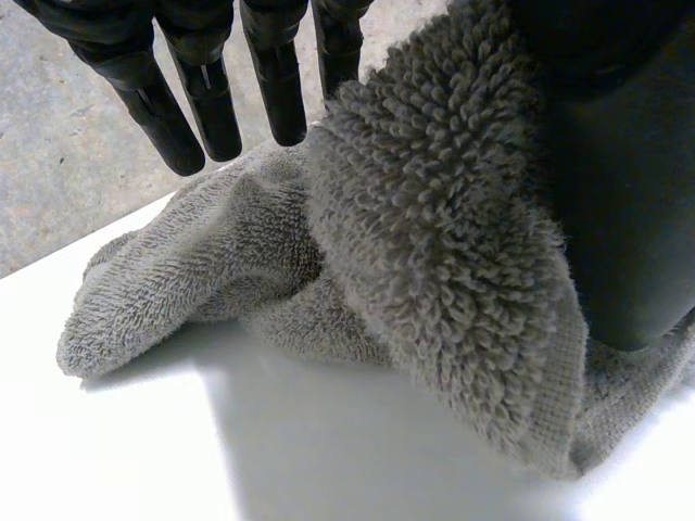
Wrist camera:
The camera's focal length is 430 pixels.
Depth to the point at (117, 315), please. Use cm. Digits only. 18.2
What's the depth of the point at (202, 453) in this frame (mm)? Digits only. 146
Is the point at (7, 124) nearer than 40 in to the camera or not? yes
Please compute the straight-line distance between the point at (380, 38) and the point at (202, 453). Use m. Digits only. 0.735
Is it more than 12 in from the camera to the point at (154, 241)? no
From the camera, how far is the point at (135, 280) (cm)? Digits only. 18.1
